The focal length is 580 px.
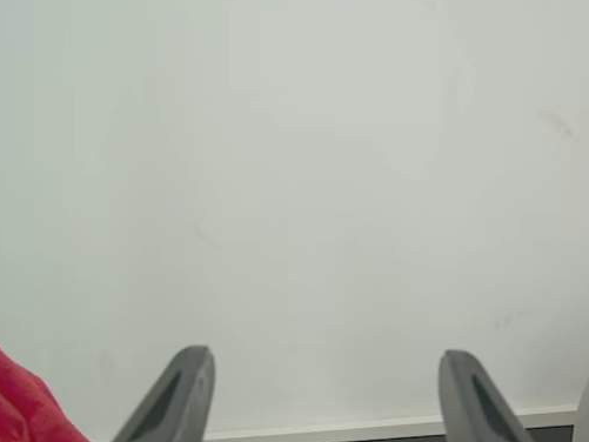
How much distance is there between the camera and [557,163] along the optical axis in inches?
24.63

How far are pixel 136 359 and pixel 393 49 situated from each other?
20.99 inches

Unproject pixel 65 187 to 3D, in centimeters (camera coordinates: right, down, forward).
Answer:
(-29.0, -3.9, 76.3)

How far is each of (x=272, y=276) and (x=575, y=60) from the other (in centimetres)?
41.5

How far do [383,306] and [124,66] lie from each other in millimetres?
412

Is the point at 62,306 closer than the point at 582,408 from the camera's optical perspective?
No

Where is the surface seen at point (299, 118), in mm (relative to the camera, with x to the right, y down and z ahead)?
(5, -112, 674)

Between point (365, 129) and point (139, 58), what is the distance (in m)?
0.265

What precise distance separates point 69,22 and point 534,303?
626mm

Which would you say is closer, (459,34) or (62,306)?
(459,34)

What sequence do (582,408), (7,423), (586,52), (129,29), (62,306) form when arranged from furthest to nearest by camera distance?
(62,306), (129,29), (586,52), (582,408), (7,423)

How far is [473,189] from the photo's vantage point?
0.653 meters

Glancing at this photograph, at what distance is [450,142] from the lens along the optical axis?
0.645m

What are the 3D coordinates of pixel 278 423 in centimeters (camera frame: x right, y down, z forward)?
(-2.7, 29.4, 80.6)

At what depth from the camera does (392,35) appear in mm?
629

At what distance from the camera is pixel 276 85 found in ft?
2.198

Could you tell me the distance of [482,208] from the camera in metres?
0.657

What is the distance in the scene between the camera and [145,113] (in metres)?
0.711

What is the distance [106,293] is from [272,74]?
37.0 centimetres

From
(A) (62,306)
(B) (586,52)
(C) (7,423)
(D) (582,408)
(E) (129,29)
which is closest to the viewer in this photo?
(C) (7,423)

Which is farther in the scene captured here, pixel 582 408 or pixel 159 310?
pixel 159 310

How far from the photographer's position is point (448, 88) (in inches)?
24.81

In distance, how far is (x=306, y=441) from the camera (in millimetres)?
791
